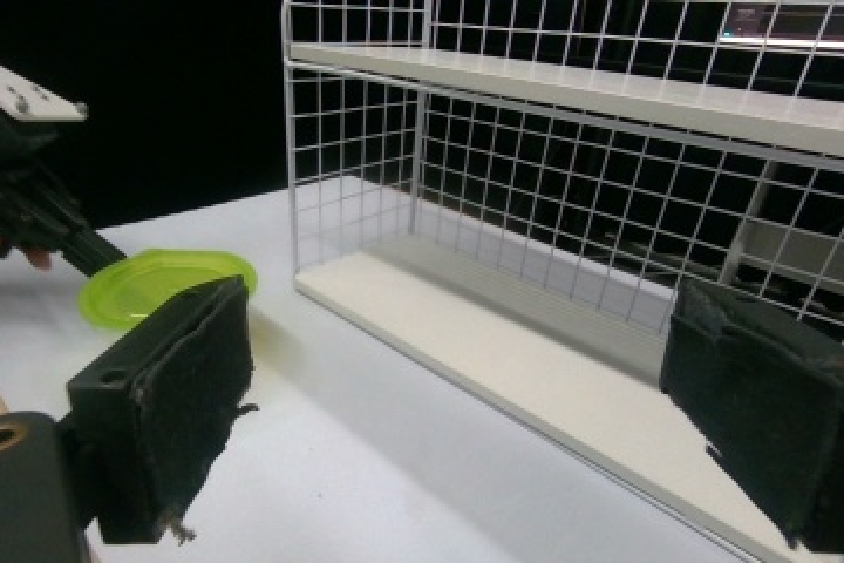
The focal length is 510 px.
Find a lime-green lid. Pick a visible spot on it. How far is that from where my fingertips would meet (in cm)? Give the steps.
Where the fingertips would meet: at (445, 310), depth ≈ 11.2 cm
Lime-green lid: at (160, 282), depth ≈ 33.5 cm
Ahead = object depth - fingertip depth = 33.5 - 11.2 = 22.3 cm
Right of the fingertips ≈ -17.0 cm
Down from the fingertips ≈ -0.5 cm
Total distance = √(ahead² + right² + down²) = √(22.3² + (-17.0)² + (-0.5)²) = 28.0 cm
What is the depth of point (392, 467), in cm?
28.5
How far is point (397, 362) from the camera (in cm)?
37.0
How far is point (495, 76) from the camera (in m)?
0.265
